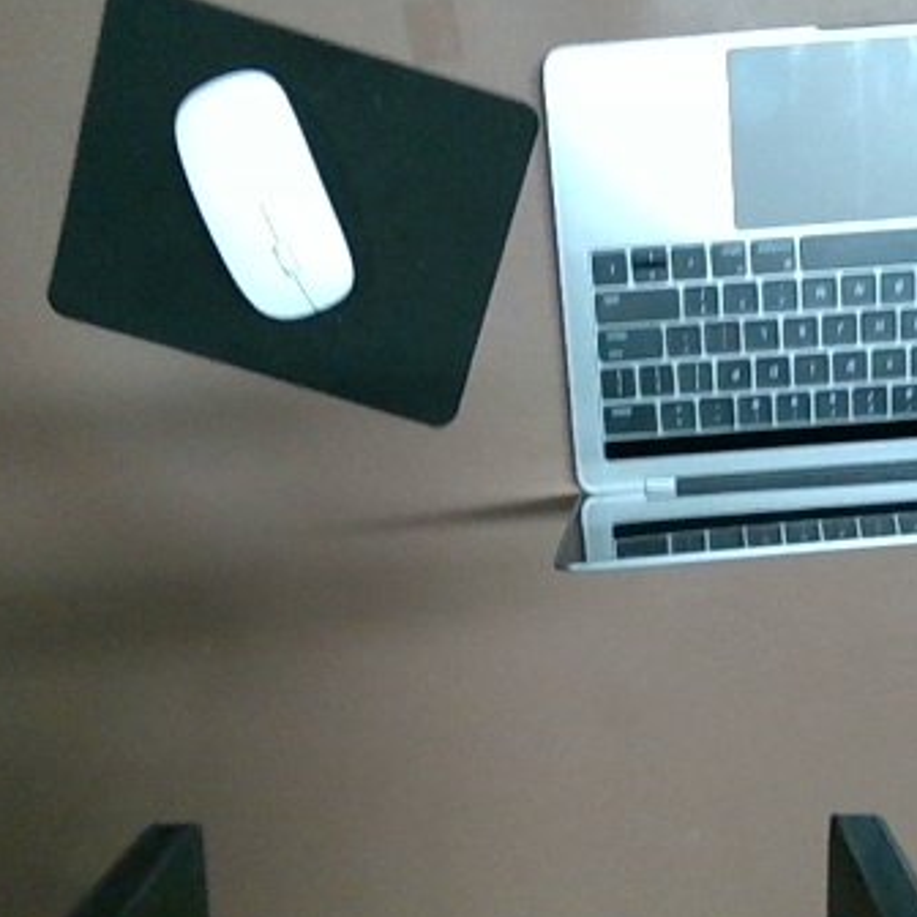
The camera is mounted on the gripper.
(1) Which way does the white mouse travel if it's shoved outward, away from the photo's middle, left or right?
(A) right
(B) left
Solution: (B) left
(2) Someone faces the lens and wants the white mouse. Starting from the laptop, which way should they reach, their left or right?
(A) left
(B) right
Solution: (B) right
